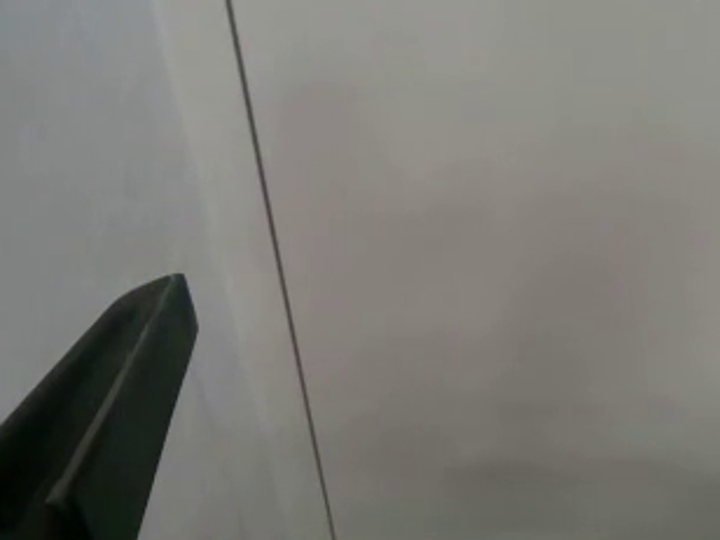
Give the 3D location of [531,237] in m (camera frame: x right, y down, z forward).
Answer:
(0.092, -0.018, 0.404)

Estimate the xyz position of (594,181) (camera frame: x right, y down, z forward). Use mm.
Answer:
(119, -45, 379)

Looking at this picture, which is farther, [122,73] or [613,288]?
[613,288]

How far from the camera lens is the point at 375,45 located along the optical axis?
33.8 centimetres

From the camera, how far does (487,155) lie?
1.221 ft

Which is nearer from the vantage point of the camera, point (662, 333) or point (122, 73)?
point (122, 73)

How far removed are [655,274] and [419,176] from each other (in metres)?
0.15

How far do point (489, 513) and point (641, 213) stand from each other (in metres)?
0.30

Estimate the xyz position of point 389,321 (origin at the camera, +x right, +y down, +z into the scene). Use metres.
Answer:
(0.018, 0.030, 0.447)

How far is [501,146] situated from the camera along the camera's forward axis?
1.207ft

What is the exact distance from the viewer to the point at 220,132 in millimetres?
366

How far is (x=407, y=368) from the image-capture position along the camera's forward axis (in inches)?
18.74

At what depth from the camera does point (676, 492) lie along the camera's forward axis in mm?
567

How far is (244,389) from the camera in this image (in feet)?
1.56

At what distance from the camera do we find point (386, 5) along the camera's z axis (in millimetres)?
326

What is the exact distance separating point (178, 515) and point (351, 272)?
0.16m

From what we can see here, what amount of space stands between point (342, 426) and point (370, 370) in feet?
0.20

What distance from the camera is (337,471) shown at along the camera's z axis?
0.55m

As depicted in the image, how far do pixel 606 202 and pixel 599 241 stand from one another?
26mm

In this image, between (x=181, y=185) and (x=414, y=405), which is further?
(x=414, y=405)

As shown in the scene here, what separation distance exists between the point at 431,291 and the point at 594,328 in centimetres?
10.5
